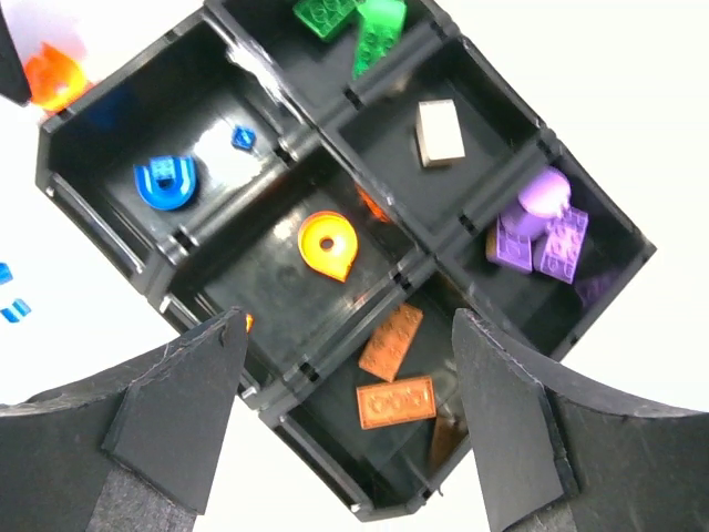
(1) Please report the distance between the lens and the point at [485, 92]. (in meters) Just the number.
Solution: 0.38
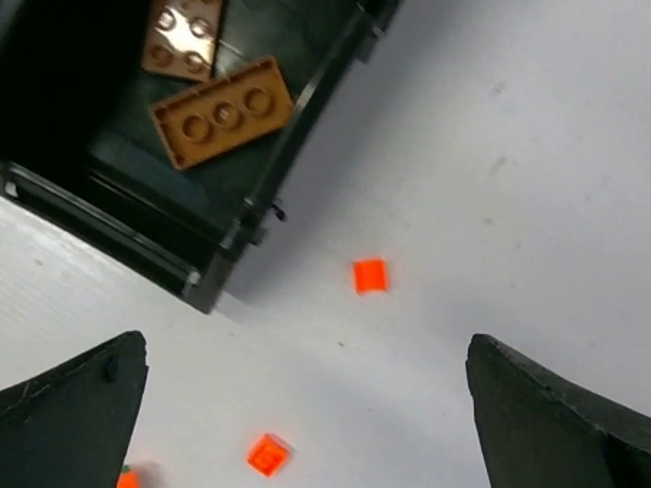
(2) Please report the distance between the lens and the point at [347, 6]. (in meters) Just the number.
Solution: 0.28
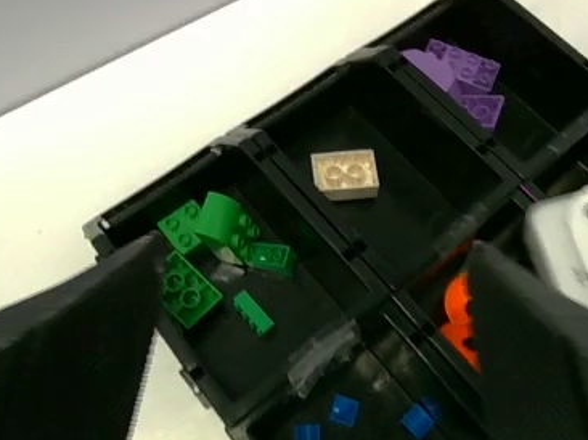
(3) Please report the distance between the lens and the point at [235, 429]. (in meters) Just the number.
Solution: 0.35
